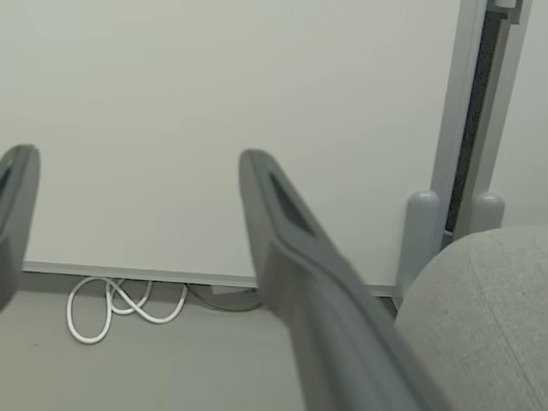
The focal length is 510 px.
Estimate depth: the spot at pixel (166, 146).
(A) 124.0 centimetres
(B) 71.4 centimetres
B
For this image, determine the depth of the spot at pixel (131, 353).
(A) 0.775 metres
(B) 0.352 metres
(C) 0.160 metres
A
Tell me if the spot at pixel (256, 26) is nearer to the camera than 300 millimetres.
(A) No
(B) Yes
A
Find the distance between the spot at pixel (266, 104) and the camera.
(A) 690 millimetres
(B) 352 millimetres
A
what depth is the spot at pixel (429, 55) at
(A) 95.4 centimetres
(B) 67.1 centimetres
B
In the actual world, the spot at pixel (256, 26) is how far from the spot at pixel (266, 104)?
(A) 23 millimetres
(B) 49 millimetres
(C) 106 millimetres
C
